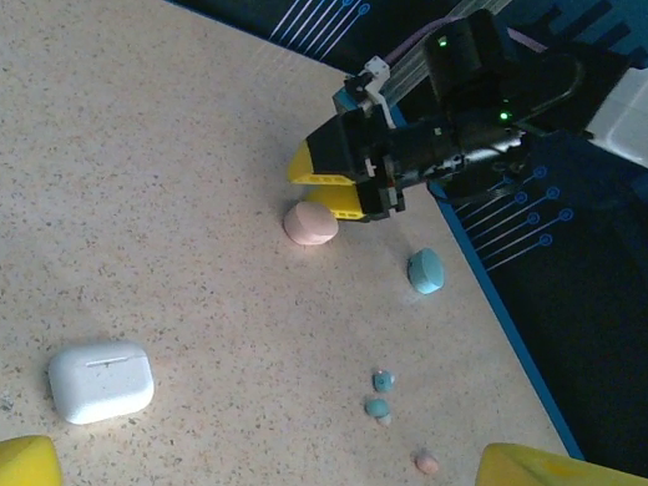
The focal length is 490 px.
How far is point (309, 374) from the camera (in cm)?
41.2
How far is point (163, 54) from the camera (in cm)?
49.6
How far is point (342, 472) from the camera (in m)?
0.382
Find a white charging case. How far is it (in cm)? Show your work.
Location: (101, 381)
Opposite edges: (53, 391), (150, 369)
Apparent span = √((150 - 53)² + (391 - 369)²) = 99 px
Real span ≈ 5.6 cm
Depth = focal length · real span / apparent span = 490 · 5.6 / 99 = 27.7 cm
